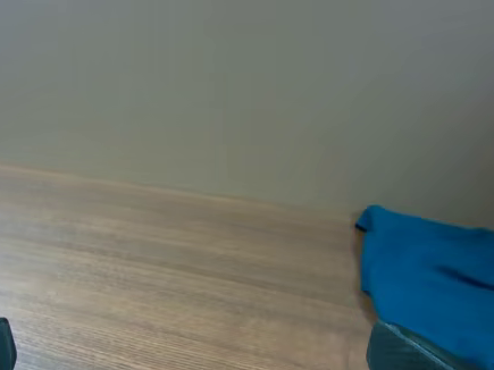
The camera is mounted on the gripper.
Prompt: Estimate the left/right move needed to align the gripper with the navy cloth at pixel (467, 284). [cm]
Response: Right by 29.5 cm.

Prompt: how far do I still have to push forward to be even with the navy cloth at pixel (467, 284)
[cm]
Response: Around 26.2 cm.

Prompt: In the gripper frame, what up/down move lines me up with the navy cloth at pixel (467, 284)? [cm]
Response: Down by 17.9 cm.

